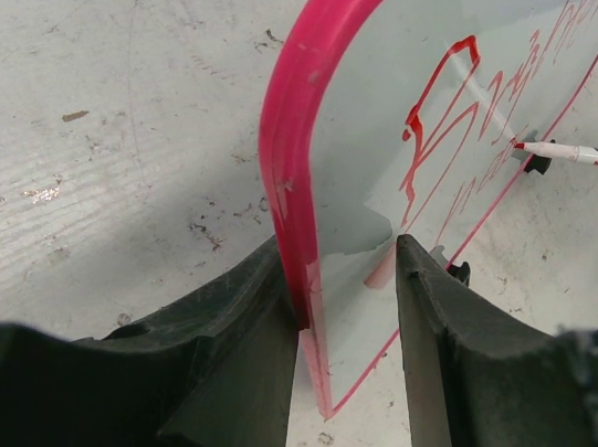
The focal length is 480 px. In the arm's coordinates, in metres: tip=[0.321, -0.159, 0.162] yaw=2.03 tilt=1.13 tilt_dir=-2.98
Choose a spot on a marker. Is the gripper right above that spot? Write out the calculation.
Marker: pixel (585, 155)
Where the gripper would land: (216, 252)
Gap right in the image ~ 0.159 m
Gap up in the image ~ 0.052 m
Image right, in the arm's axes = (cos(yaw), sin(yaw)) = (cos(2.03), sin(2.03)) = (-0.443, 0.896)
Image up, in the arm's axes = (-sin(yaw), cos(yaw)) = (-0.896, -0.443)
Move = gap right * image right + gap up * image up = 0.159 * (-0.443, 0.896) + 0.052 * (-0.896, -0.443) = (-0.117, 0.119) m
Goal = tip + move = (0.321, -0.159) + (-0.117, 0.119) = (0.204, -0.040) m
Length of the move = sqrt((-0.117)**2 + 0.119**2) = 0.167 m
Lined up (within 0.02 m)? 0.167 >= 0.02, so no
